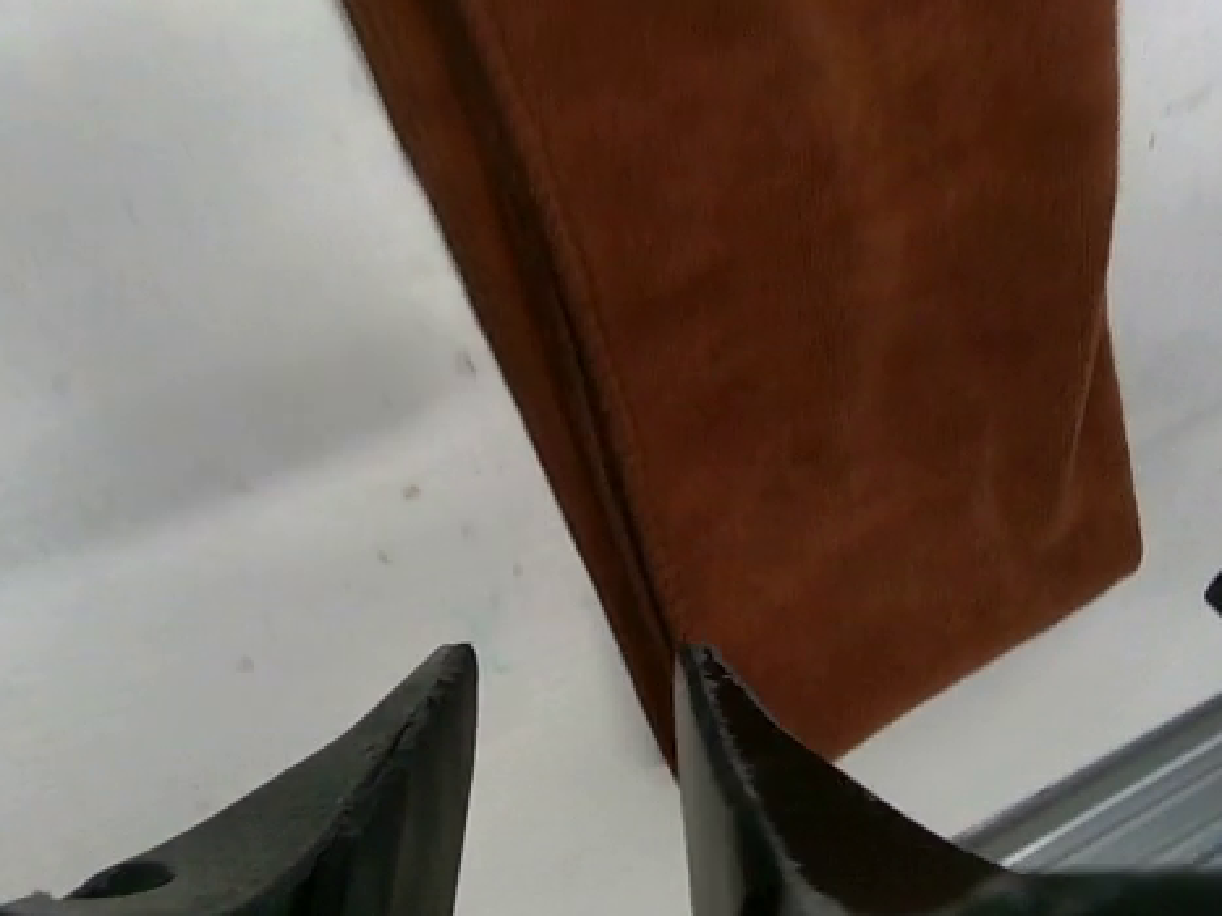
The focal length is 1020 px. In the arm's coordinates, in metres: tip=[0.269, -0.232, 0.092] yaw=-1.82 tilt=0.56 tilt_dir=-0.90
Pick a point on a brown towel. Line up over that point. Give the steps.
Brown towel: pixel (754, 121)
Spot straight below the gripper: (459, 465)
Gap right in the picture ≈ 0.061 m
Gap up in the picture ≈ 0.068 m
Picture right, in the arm's axes = (cos(yaw), sin(yaw)) = (cos(-1.82), sin(-1.82)) = (-0.247, -0.969)
Picture up, in the arm's axes = (-sin(yaw), cos(yaw)) = (0.969, -0.247)
Move = gap right × picture right + gap up × picture up = 0.061 × (-0.247, -0.969) + 0.068 × (0.969, -0.247) = (0.051, -0.076) m
Target = tip + move = (0.269, -0.232) + (0.051, -0.076) = (0.320, -0.308) m
Length of the move = √(0.051² + (-0.076)²) = 0.092 m
Lined up already (within 0.02 m)? 0.092 ≥ 0.02, so no
